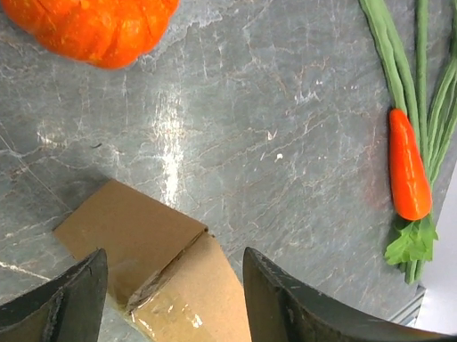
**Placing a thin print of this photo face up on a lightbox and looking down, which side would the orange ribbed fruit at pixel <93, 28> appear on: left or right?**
left

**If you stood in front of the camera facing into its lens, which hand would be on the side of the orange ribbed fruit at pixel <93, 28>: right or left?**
right

